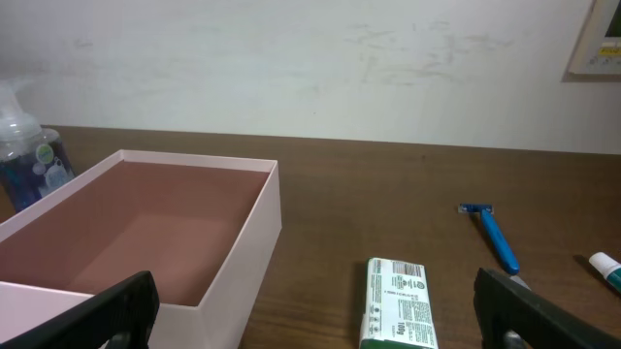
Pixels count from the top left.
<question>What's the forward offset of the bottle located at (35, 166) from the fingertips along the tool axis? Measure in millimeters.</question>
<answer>Approx. 268 mm.</answer>
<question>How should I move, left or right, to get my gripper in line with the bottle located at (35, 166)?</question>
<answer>left</answer>
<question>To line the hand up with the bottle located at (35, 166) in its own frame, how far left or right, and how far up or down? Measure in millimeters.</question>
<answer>Left 327 mm, down 76 mm.</answer>
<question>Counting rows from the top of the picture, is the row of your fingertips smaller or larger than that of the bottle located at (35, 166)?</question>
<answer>Larger.</answer>
